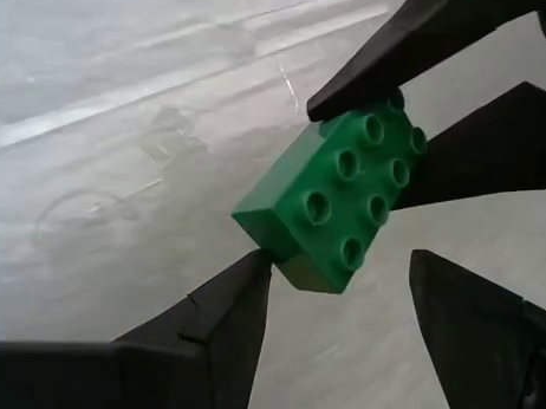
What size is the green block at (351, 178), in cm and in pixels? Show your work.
True span ≈ 5.6 cm
Edges: (276, 263), (406, 117)
Span in the image = √((406 - 276)² + (263 - 117)²) = 195 px
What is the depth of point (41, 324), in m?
0.177
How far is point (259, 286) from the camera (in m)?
0.091
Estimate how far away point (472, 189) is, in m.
0.115
